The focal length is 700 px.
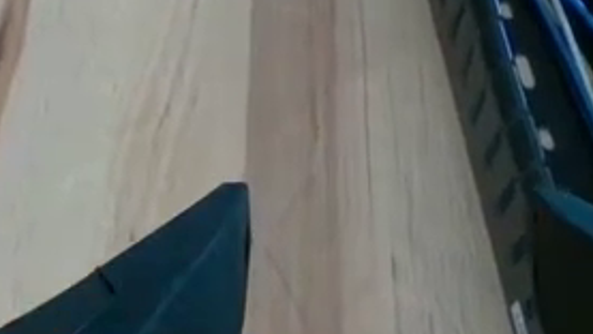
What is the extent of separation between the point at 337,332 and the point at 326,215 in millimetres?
34

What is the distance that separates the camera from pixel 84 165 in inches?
8.63

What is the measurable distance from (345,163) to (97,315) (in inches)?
6.17

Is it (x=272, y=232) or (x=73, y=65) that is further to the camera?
(x=73, y=65)

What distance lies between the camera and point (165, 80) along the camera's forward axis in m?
0.230

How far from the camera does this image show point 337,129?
0.728 ft

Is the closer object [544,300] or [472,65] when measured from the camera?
[544,300]

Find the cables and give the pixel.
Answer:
(561, 37)

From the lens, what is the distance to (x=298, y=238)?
209mm

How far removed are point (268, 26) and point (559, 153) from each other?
105mm

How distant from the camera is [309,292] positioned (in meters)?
0.203

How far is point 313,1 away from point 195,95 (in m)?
0.054

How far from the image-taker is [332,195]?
21.4cm

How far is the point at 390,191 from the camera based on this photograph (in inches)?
8.41

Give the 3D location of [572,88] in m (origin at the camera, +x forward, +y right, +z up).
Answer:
(0.223, 0.091, 0.026)

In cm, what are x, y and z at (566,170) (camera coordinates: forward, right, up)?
(21.4, 8.4, -0.1)

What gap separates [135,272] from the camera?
7.4 centimetres

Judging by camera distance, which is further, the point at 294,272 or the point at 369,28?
the point at 369,28
